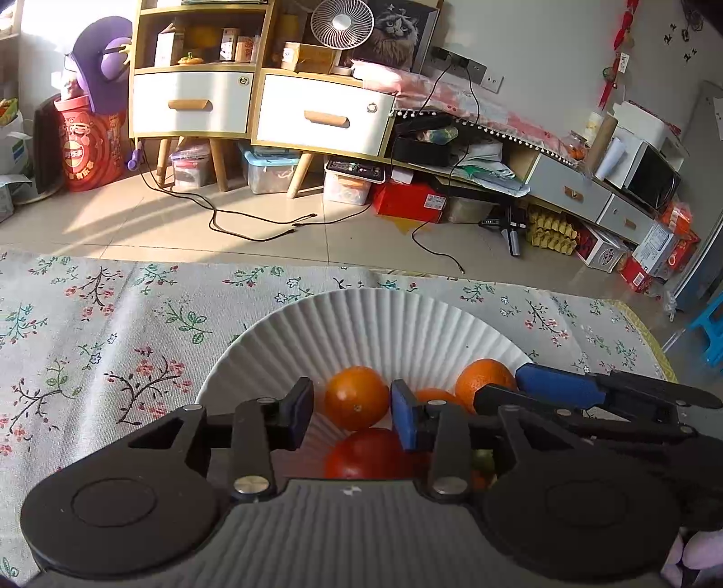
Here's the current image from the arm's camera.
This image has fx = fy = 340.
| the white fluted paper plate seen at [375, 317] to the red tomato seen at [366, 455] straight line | 8.6 centimeters. |
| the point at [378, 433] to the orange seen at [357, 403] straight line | 1.6 centimeters. |
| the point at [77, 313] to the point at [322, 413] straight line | 18.6 centimeters. |
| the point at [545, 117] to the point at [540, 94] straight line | 10.2 centimeters. |
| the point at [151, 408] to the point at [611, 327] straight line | 45.7 centimeters. |
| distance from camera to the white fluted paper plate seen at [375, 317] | 19.6 centimeters. |
